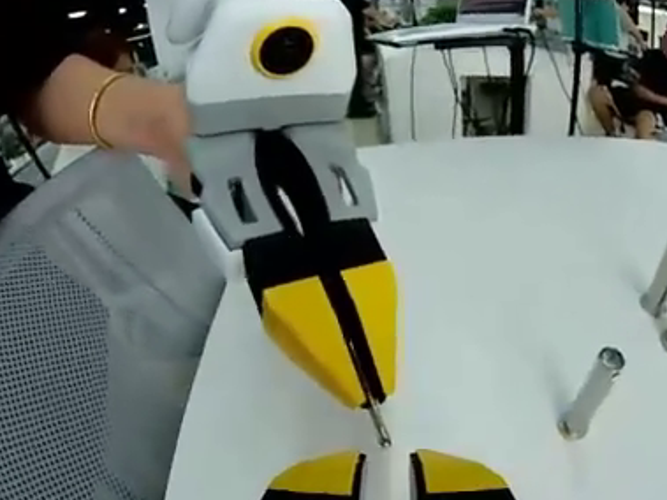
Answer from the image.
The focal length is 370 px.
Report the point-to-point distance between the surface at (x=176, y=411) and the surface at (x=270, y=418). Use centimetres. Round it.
13 cm

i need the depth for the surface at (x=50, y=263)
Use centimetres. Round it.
22 cm

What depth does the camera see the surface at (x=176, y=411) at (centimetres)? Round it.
28 cm

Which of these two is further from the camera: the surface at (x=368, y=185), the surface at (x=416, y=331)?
the surface at (x=416, y=331)

